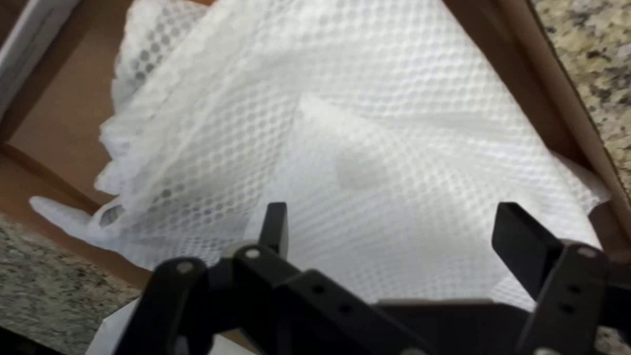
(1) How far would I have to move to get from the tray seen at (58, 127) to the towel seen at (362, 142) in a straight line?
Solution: Looks like 8.4 inches.
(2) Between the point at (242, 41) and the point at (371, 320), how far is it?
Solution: Just about 5.5 inches.
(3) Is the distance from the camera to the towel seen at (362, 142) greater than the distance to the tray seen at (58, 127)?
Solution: Nope.
